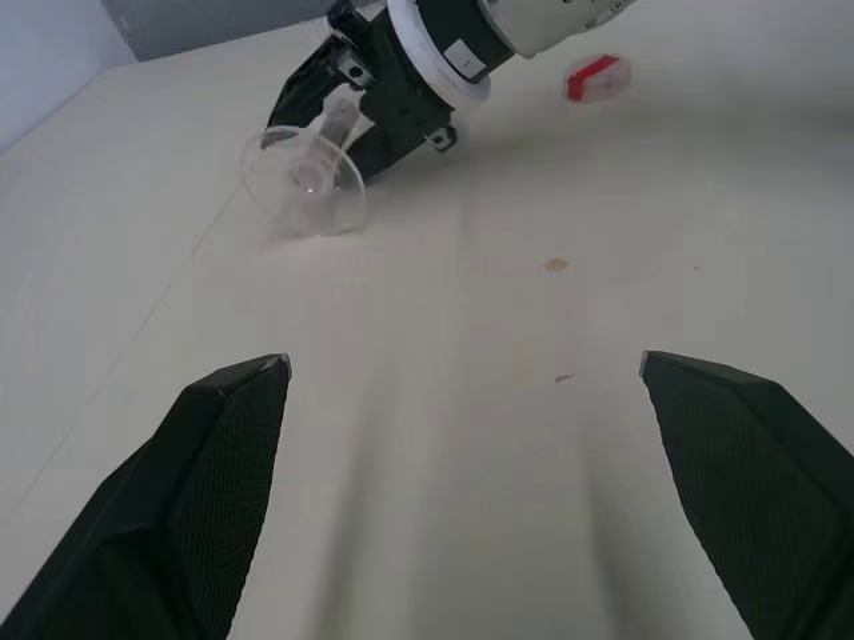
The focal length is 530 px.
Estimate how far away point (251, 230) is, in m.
0.345
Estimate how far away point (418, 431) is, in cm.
20.7
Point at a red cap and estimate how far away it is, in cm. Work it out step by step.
Position in the image: (593, 78)
Opposite edges: (564, 84), (630, 73)
Apparent span = √((630 - 564)² + (84 - 73)²) = 67 px
Real span ≈ 4.1 cm
Depth = focal length × real span / apparent span = 530 × 4.1 / 67 = 32.4 cm
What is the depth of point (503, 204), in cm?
28.2
